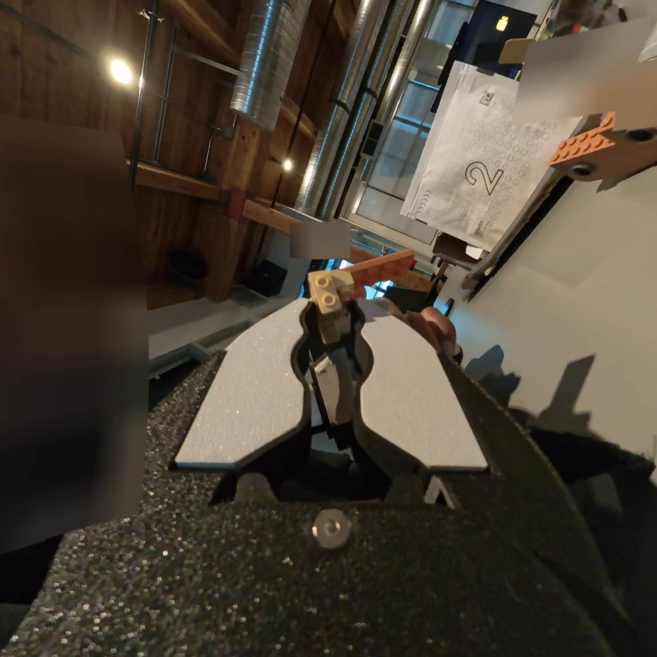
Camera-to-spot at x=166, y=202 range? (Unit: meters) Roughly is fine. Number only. 3.0
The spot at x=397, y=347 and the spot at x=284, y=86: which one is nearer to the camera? spot at x=397, y=347
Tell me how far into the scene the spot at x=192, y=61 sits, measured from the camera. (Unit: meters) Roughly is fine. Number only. 2.6
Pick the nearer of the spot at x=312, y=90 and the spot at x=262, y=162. spot at x=262, y=162
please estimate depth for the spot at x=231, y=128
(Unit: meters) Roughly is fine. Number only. 3.1
